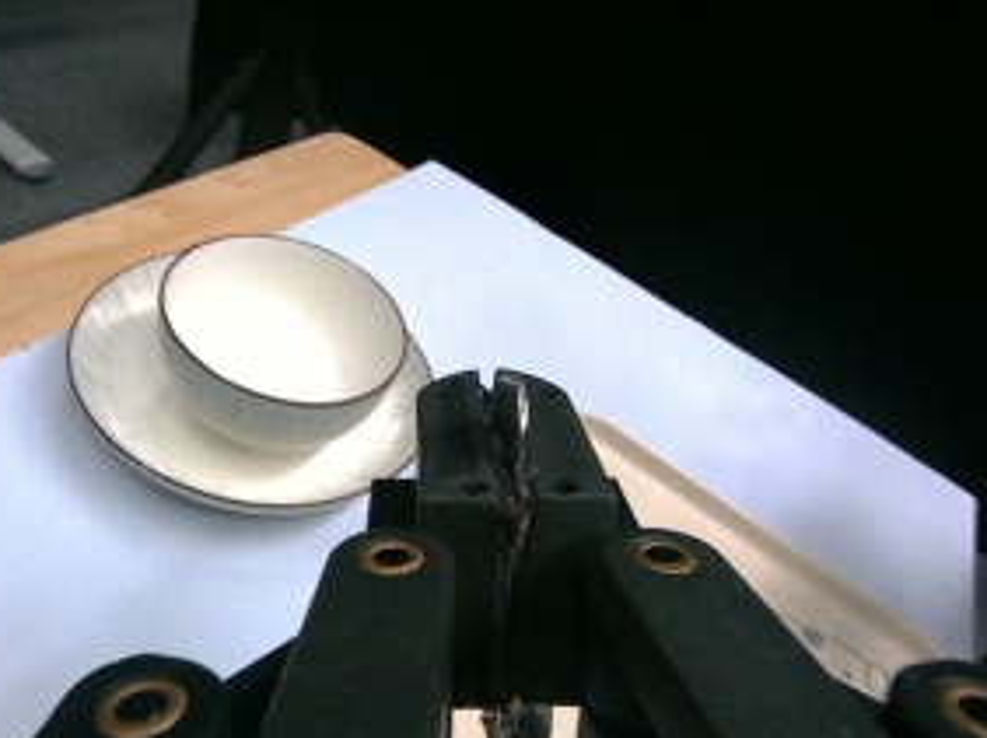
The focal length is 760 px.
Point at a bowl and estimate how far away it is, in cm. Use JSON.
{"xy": [285, 334], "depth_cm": 39.1}
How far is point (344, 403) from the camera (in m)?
0.321
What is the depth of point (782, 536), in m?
0.440
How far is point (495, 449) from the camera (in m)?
0.094
